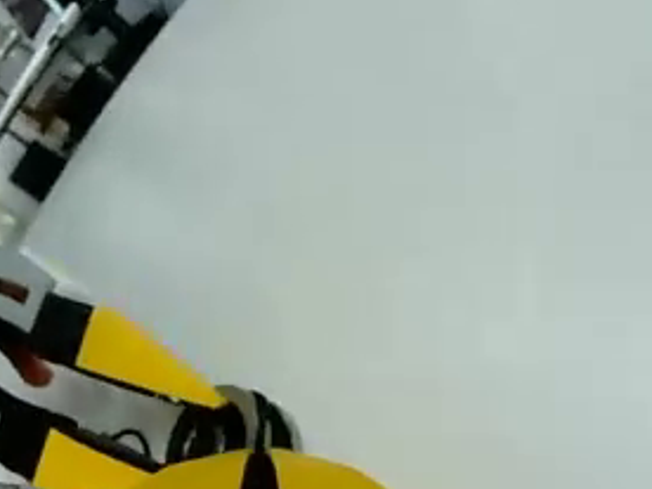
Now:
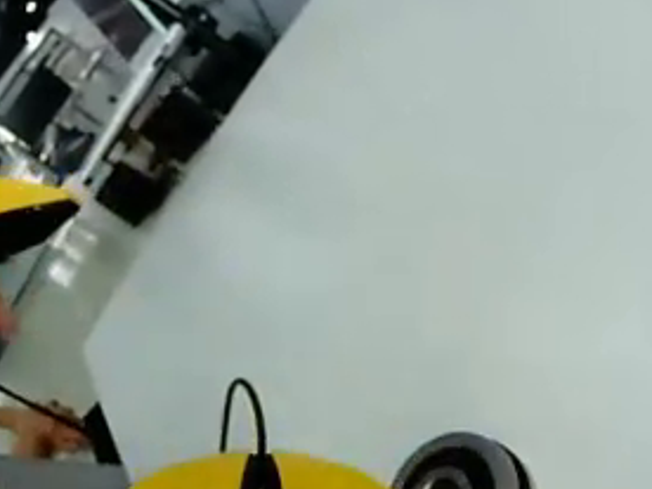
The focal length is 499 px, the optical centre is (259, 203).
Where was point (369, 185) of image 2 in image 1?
[215, 158]
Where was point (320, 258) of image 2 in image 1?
[166, 227]
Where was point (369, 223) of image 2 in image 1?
[209, 193]
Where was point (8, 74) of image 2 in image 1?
out of view
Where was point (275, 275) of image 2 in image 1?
[131, 244]
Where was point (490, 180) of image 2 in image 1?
[312, 151]
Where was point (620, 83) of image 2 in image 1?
[446, 57]
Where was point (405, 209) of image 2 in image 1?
[239, 179]
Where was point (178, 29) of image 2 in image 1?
[74, 9]
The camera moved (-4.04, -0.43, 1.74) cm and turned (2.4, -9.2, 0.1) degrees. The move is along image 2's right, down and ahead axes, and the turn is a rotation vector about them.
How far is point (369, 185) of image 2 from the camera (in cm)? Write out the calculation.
In image 1: (215, 158)
Lens distortion: small
With the camera's turn undone = (215, 158) rotated by (-2.4, 9.2, -0.1) degrees = (295, 179)
Shift in x = 295 - 369 = -74 px
Pixels from centre = 295 - 259 = 36 px
Depth = (focal length × move right - pixels from centre × move ahead) / shift = (499 × (-4.04) - 36 × 1.74) / (-74) = (-2015.96 - 62.64) / (-74) = -2078.6 / (-74) = 28.1 cm
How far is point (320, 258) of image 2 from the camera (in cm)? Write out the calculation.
In image 1: (166, 227)
Lens distortion: small
With the camera's turn undone = (166, 227) rotated by (-2.4, 9.2, -0.1) degrees = (247, 248)
Shift in x = 247 - 320 = -73 px
Pixels from centre = 247 - 259 = -12 px
Depth = (focal length × move right - pixels from centre × move ahead) / shift = (499 × (-4.04) - (-12) × 1.74) / (-73) = (-2015.96 - (-20.88)) / (-73) = -1995.08 / (-73) = 27.3 cm
